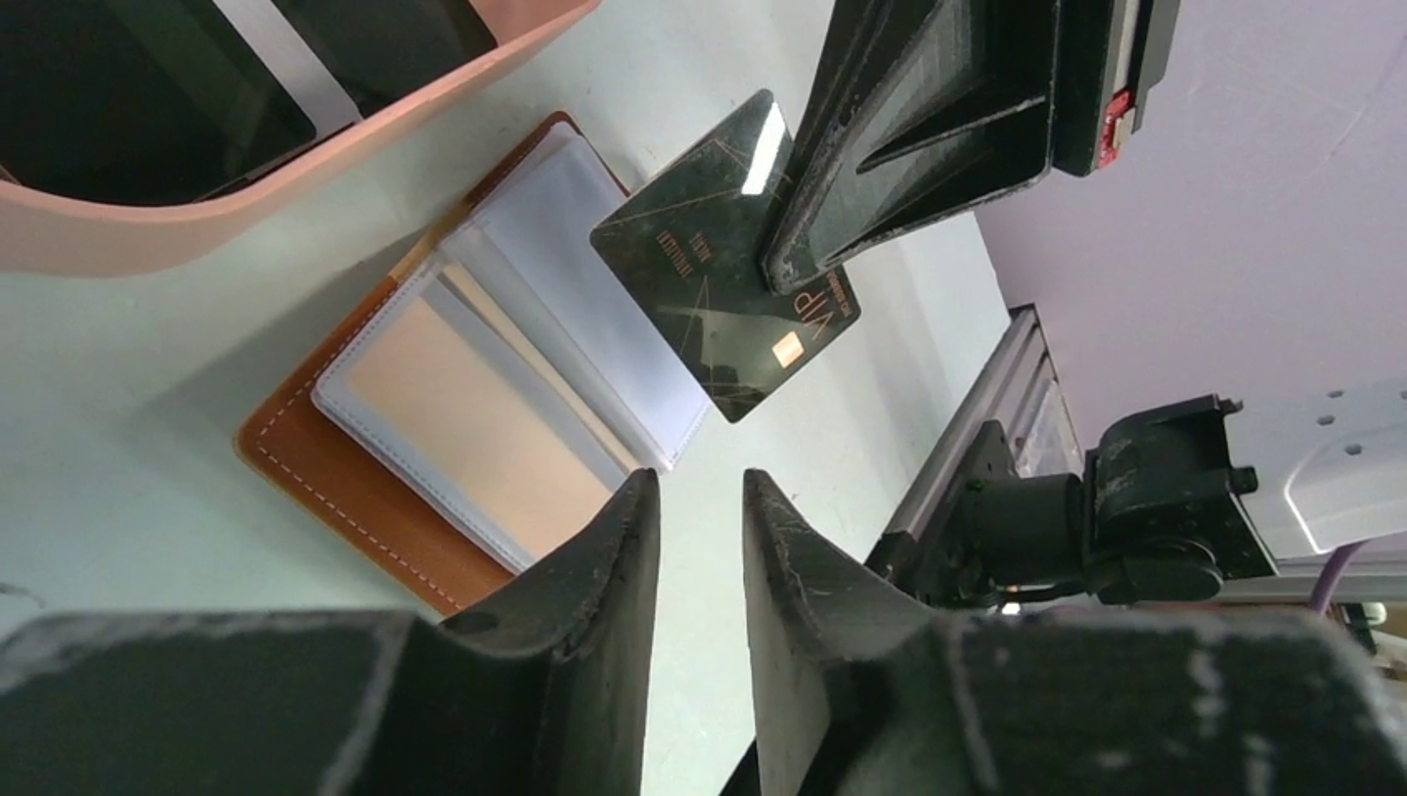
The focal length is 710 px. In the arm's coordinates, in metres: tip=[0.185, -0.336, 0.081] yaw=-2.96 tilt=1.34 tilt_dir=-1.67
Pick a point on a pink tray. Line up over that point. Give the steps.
Pink tray: pixel (65, 236)
Where the gripper would land: (535, 516)
Error right in the picture ≈ -0.102 m
Error up in the picture ≈ 0.029 m
Picture right, in the arm's axes = (cos(yaw), sin(yaw)) = (cos(-2.96), sin(-2.96)) = (-0.984, -0.181)
Picture up, in the arm's axes = (-sin(yaw), cos(yaw)) = (0.181, -0.984)
Move = error right * picture right + error up * picture up = -0.102 * (-0.984, -0.181) + 0.029 * (0.181, -0.984) = (0.106, -0.010) m
Target = tip + move = (0.185, -0.336) + (0.106, -0.010) = (0.291, -0.346) m
Length of the move = sqrt(0.106^2 + (-0.010)^2) = 0.106 m
Lined up to begin with (within 0.02 m)? 0.106 >= 0.02, so no
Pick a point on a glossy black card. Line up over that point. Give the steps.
Glossy black card: pixel (681, 241)
Where the gripper would land: (535, 516)
Error right in the picture ≈ -0.001 m
Error up in the picture ≈ 0.059 m
Picture right, in the arm's axes = (cos(yaw), sin(yaw)) = (cos(-2.96), sin(-2.96)) = (-0.984, -0.181)
Picture up, in the arm's axes = (-sin(yaw), cos(yaw)) = (0.181, -0.984)
Move = error right * picture right + error up * picture up = -0.001 * (-0.984, -0.181) + 0.059 * (0.181, -0.984) = (0.012, -0.058) m
Target = tip + move = (0.185, -0.336) + (0.012, -0.058) = (0.197, -0.394) m
Length of the move = sqrt(0.012^2 + (-0.058)^2) = 0.059 m
Lined up to begin with (within 0.02 m)? 0.059 >= 0.02, so no
